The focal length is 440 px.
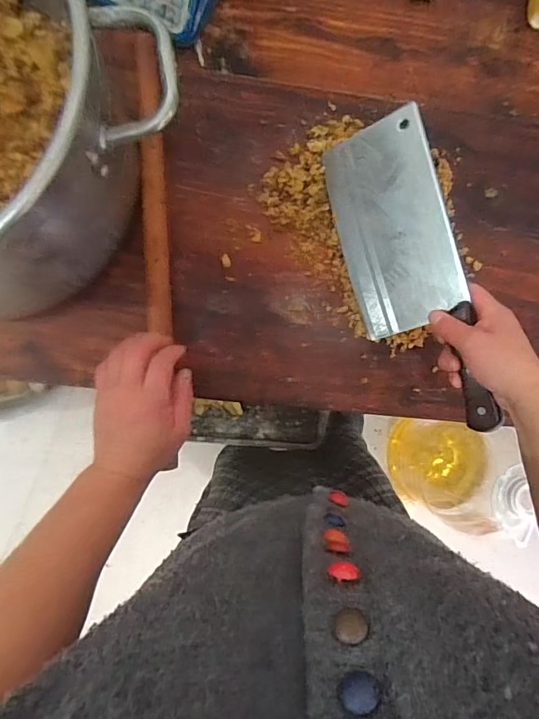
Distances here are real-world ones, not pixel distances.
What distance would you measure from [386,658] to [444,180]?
1.646 ft

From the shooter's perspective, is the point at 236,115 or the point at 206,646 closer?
the point at 206,646

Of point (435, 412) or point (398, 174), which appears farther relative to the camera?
point (435, 412)

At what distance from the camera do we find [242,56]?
1.693ft

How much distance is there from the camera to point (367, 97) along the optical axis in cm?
52.2

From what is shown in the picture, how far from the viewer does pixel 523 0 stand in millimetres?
529

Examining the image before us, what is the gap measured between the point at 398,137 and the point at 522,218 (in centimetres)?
21.0

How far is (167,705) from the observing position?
164 millimetres

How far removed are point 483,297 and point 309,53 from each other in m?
0.372

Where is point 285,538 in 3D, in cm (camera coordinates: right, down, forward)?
(1.0, 10.1, 25.8)

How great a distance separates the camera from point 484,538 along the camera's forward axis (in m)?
0.899

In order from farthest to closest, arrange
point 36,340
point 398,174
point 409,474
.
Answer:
point 409,474, point 36,340, point 398,174

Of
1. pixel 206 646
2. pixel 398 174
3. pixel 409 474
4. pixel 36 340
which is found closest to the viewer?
pixel 206 646

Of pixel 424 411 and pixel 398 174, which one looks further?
pixel 424 411

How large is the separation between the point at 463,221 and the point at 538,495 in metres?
0.325

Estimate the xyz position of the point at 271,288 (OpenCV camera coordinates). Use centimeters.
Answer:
(0.3, -8.2, 50.5)

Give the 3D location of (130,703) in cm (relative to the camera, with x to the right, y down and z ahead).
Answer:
(-4.7, 11.9, 16.4)

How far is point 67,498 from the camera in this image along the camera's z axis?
1.244 ft

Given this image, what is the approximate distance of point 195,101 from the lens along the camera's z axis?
19.97 inches

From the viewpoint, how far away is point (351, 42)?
0.522 metres

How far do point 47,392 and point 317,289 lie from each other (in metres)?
0.744

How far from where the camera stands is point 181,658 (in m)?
0.179

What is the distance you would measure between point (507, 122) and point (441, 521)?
0.828m
